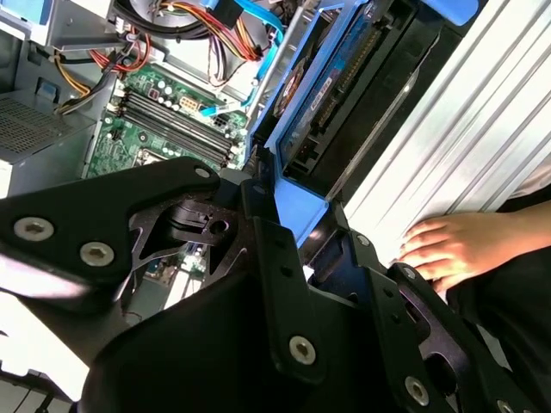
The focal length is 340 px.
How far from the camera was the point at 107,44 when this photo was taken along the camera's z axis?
0.315 m

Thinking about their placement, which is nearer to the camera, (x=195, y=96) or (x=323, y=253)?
(x=323, y=253)

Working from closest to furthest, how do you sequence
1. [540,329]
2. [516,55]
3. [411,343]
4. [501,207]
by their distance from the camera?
[411,343] → [516,55] → [501,207] → [540,329]

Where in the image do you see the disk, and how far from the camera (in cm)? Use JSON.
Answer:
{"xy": [331, 95], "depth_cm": 13.3}

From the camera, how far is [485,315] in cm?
68.8

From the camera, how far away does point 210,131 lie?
405 mm

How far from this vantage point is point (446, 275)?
0.453 m

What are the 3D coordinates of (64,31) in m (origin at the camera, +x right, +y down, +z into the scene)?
(-0.157, -0.130, 0.252)

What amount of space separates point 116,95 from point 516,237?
524mm

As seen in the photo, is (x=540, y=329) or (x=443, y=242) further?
(x=540, y=329)

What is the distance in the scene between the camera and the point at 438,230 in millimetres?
460

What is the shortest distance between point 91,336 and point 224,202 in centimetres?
5.6

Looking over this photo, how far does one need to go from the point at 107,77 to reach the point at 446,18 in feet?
1.196

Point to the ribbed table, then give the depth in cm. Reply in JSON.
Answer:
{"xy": [448, 113], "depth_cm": 41.6}

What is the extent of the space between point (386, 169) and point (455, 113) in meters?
0.105

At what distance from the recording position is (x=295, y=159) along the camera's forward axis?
0.142 m

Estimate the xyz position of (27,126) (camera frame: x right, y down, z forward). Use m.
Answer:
(-0.247, -0.078, 0.339)

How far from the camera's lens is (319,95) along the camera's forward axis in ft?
0.453

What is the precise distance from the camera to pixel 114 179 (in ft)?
0.284
